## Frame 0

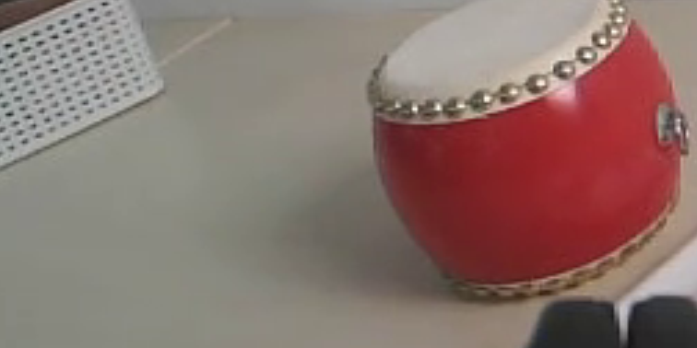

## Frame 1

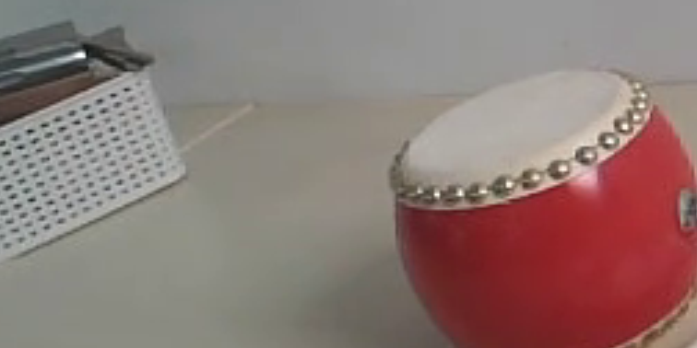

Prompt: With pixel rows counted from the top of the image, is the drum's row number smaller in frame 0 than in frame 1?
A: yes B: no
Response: A

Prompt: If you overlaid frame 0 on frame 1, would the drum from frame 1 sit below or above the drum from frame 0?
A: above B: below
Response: B

